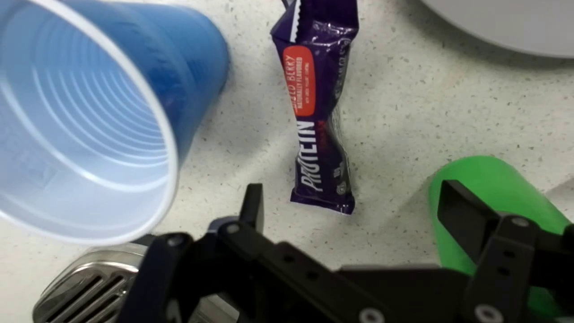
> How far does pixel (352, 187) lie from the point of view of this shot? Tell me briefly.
Looks like 242 millimeters.
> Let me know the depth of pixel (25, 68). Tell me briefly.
Around 136 millimeters.
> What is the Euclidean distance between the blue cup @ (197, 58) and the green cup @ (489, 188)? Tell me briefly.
The distance is about 164 millimeters.
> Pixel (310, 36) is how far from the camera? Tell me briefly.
It's 163 millimeters away.
